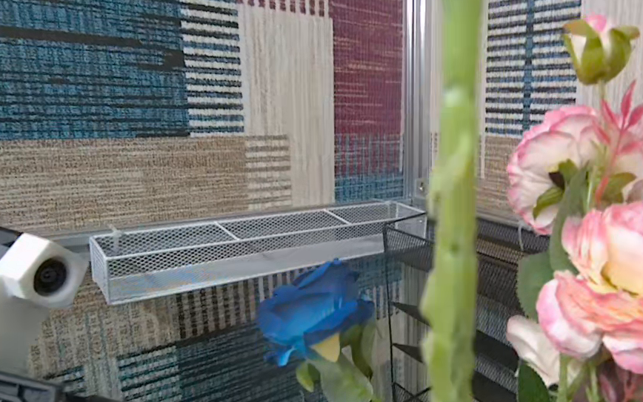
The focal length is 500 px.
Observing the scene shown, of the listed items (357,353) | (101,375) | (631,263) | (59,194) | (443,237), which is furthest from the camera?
(101,375)

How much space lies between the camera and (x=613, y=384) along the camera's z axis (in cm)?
18.6

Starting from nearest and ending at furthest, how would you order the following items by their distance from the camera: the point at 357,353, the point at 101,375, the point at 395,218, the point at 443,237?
the point at 443,237 → the point at 357,353 → the point at 101,375 → the point at 395,218

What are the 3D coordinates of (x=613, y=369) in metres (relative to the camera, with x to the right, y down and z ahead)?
(0.123, 0.066, 0.185)

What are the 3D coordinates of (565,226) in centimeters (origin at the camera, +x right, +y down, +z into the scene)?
(10.8, 1.0, 20.3)

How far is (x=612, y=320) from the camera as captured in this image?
0.550 ft

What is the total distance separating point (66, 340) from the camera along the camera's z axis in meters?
0.68

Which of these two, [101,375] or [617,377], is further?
[101,375]

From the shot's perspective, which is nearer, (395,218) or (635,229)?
(635,229)

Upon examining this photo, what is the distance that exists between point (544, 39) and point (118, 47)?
517mm

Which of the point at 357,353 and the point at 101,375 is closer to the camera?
the point at 357,353

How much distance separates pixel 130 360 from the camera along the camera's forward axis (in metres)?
0.71

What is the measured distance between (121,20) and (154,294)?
0.29 m

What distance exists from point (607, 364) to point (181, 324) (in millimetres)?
638

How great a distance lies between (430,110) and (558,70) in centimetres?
25.6

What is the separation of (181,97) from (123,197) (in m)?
0.14

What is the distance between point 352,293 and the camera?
0.29m

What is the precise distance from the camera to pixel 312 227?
0.76 meters

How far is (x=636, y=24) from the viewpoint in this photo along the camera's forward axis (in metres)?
0.52

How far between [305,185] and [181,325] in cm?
25.4

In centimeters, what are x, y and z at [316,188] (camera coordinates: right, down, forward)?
(0.1, -1.6, 81.0)

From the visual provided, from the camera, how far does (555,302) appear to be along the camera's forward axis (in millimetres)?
188

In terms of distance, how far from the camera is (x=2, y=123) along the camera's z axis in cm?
62.1
